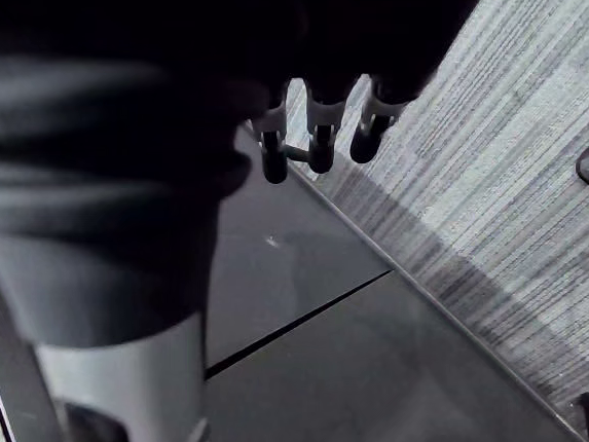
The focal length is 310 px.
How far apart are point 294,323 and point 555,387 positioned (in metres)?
0.56

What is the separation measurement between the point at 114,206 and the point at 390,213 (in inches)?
26.25

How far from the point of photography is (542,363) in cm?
53.0

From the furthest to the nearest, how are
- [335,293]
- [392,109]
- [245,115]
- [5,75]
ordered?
[335,293]
[392,109]
[245,115]
[5,75]

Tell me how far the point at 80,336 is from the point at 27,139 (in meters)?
0.03

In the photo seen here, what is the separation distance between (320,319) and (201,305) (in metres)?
0.21

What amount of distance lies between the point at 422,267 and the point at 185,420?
2.085ft

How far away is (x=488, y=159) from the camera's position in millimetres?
557

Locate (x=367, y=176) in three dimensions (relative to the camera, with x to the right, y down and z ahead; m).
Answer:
(0.158, -0.097, 0.691)

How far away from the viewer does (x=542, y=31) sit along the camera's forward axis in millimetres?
494

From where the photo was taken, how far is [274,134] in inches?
5.46

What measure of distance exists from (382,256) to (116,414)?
1.252 ft

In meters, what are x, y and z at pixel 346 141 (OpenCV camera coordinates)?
(0.116, -0.178, 0.711)

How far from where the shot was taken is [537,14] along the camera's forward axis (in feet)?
1.62

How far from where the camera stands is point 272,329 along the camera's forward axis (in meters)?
0.22

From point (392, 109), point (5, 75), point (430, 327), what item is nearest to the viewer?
point (5, 75)

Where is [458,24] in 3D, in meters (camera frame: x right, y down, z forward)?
(0.039, -0.047, 0.077)

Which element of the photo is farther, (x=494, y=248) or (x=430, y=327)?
(x=494, y=248)

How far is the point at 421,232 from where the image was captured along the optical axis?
2.079 feet

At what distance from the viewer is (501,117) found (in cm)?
54.1

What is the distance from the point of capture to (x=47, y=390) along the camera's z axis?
0.12 meters

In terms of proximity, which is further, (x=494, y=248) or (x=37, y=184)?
(x=494, y=248)
